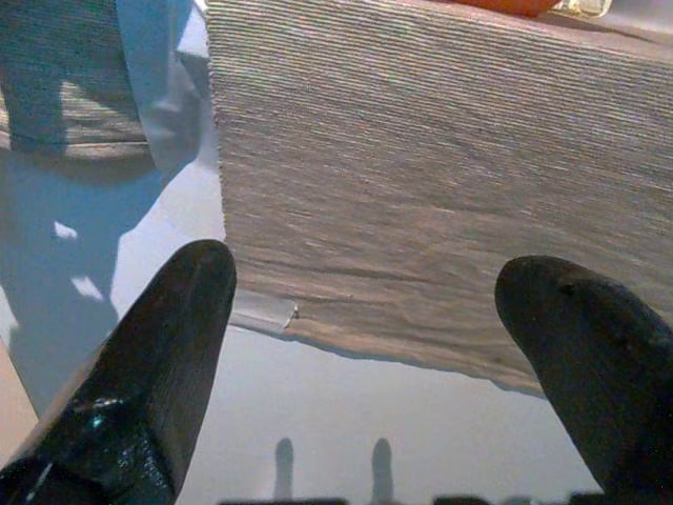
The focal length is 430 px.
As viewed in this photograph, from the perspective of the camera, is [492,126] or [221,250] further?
[492,126]

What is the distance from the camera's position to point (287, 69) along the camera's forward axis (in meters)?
0.175

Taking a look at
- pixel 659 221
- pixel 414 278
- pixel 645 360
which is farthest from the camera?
pixel 414 278

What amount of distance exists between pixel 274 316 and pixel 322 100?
0.156m

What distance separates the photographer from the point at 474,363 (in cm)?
27.9

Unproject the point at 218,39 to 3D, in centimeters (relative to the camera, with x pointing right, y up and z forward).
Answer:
(-4.7, 8.4, 17.1)

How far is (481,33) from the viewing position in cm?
15.7

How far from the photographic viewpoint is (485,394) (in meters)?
0.298

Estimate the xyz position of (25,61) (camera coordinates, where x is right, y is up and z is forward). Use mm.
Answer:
(-132, 79, 182)

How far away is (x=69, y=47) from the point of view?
7.01 inches

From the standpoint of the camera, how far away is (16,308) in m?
0.336

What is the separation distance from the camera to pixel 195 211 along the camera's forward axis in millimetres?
249

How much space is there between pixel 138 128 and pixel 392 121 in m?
0.123

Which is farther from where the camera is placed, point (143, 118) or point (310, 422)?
point (310, 422)

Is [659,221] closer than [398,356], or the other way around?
[659,221]

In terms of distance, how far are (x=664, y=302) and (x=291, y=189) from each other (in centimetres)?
20.0

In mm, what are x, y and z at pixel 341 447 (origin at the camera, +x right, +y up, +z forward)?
(6, -179, 374)

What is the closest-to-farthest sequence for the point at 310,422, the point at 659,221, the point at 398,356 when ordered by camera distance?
the point at 659,221
the point at 398,356
the point at 310,422

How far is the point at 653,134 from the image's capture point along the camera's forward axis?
0.166m

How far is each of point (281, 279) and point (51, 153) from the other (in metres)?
0.136

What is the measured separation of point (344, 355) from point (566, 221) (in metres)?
0.170

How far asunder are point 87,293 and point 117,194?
0.102 meters

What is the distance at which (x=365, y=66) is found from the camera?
0.169 meters
